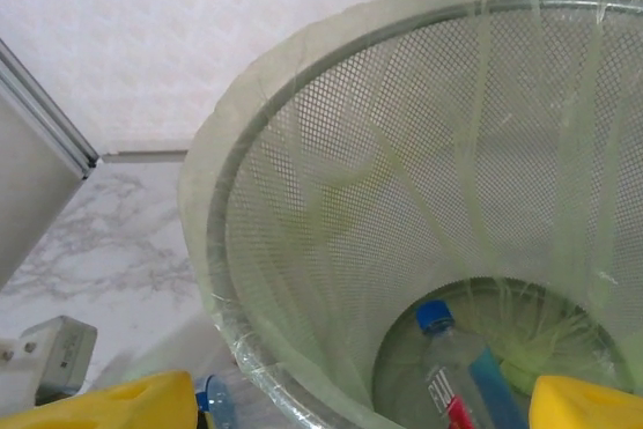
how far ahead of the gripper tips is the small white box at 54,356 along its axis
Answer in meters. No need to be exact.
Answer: 0.12 m
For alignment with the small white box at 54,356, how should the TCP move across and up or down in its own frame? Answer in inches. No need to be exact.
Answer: Left 7 in, down 4 in
